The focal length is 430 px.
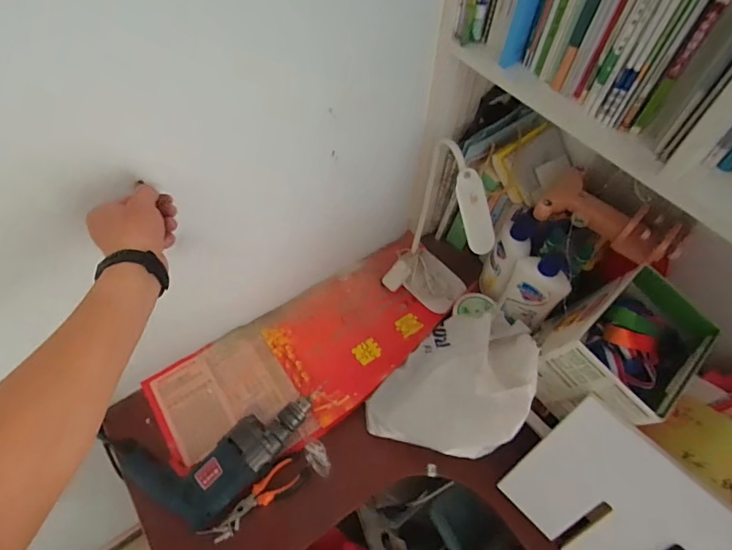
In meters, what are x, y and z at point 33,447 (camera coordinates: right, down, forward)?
(-0.257, 0.133, 0.330)

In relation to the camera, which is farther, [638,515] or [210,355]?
[210,355]

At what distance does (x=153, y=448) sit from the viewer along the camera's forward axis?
0.733 meters

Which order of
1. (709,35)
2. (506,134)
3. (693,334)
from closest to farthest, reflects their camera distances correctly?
1. (709,35)
2. (693,334)
3. (506,134)

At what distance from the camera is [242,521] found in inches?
27.42

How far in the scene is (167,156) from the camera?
0.633 meters

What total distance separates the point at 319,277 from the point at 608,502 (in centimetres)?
64.9

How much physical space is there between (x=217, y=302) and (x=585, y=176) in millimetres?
746

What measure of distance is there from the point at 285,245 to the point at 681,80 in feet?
2.082

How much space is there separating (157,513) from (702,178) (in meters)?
0.890

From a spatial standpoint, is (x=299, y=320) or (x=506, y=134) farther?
(x=299, y=320)

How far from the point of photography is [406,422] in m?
0.711

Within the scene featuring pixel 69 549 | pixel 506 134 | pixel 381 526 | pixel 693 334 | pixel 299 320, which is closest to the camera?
pixel 693 334

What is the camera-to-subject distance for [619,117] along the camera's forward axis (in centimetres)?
52.1

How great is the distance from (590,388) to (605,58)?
440 millimetres

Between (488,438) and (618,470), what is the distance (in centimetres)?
19.2

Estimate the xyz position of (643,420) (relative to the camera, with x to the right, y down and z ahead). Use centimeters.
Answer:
(37.3, 19.5, 57.4)

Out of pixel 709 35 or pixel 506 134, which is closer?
pixel 709 35

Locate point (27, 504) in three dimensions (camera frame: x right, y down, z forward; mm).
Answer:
(-251, 170, 317)

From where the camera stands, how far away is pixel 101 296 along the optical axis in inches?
15.55

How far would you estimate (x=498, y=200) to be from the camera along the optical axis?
0.839 meters

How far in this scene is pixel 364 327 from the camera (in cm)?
89.3

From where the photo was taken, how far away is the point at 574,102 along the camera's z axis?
560mm
